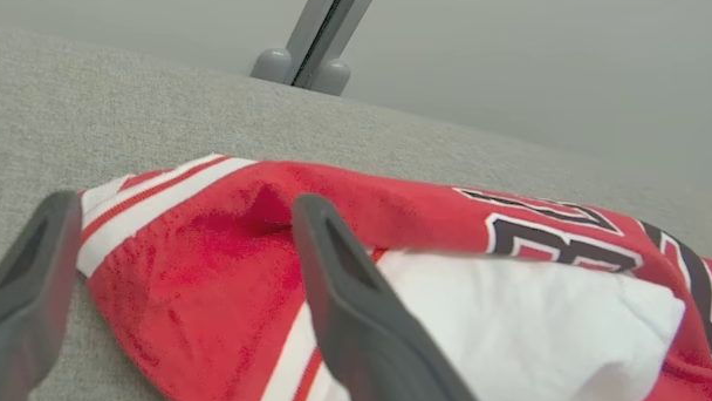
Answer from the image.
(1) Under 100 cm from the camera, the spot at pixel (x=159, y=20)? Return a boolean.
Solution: true
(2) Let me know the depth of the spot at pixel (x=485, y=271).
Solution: 21.0 cm
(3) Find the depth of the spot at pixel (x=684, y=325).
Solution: 24.8 cm
